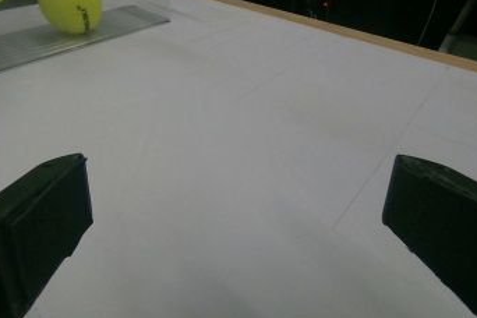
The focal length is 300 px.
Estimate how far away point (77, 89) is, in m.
0.262
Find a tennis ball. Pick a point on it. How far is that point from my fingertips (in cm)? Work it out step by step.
Where the fingertips would meet: pixel (235, 179), depth ≈ 11.2 cm
Tennis ball: pixel (71, 6), depth ≈ 31.0 cm
Forward = object depth − fingertip depth = 31.0 − 11.2 = 19.8 cm
Right of the fingertips ≈ -15.2 cm
Down from the fingertips ≈ -16.4 cm
Distance = √(forward² + right² + down²) = √(19.8² + (-15.2)² + (-16.4)²) = 29.9 cm
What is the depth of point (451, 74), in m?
0.305
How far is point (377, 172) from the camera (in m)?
0.195
